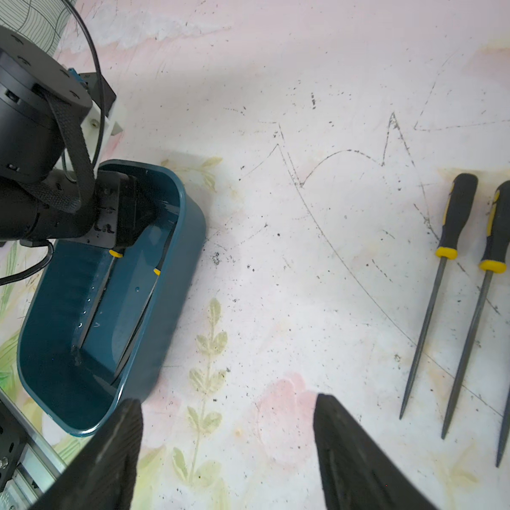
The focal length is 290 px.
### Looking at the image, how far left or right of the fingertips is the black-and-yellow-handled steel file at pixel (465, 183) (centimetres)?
right 18 cm

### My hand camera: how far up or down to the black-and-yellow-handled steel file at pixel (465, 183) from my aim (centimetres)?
up 3 cm

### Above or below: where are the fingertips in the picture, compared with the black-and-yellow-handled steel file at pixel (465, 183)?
below

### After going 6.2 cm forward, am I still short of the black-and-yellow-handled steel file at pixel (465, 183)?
yes

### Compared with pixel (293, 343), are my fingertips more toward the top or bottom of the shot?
bottom

